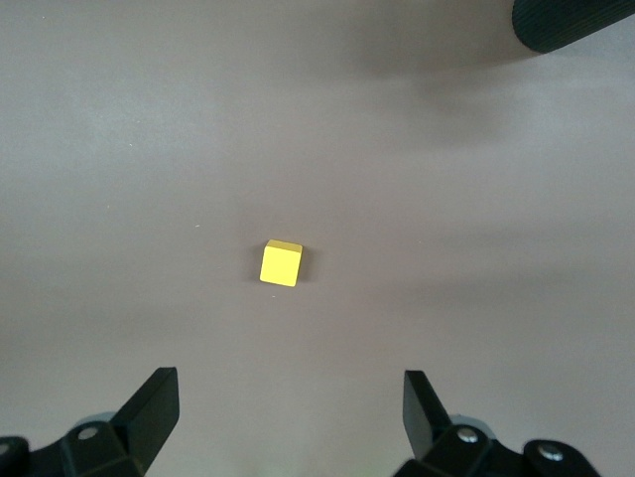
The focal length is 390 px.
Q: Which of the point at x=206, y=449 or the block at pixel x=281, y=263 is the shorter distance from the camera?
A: block at pixel x=281, y=263
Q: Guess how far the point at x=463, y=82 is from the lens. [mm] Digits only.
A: 523
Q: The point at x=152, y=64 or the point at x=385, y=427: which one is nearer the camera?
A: point at x=152, y=64
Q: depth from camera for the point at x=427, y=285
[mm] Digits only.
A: 581
